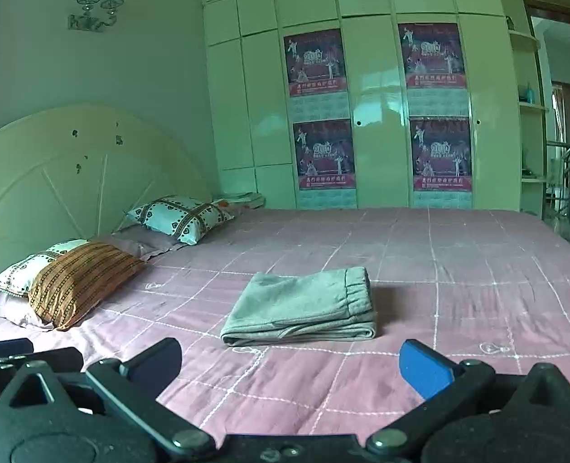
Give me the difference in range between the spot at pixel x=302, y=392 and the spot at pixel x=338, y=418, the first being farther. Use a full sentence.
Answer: Subtracting the depth of the spot at pixel x=338, y=418 from that of the spot at pixel x=302, y=392 gives 2.4 in.
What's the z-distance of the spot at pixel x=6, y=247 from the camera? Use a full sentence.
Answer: Along the camera's viewing axis, the spot at pixel x=6, y=247 is 37.5 in out.
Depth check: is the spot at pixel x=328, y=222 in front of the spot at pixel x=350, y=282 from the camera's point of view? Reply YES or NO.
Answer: NO
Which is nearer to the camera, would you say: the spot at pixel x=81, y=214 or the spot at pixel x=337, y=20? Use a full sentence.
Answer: Of the two, the spot at pixel x=81, y=214 and the spot at pixel x=337, y=20, the one nearest the camera is the spot at pixel x=81, y=214.
